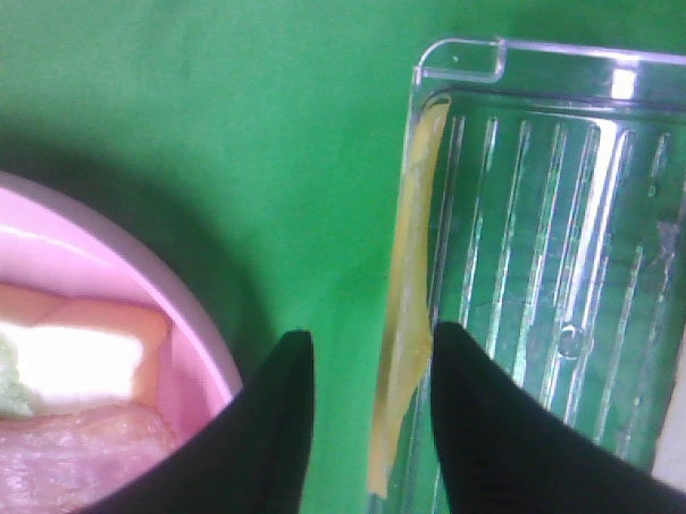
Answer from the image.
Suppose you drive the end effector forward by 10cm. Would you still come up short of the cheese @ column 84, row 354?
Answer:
no
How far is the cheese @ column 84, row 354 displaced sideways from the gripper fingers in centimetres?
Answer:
left by 9.1
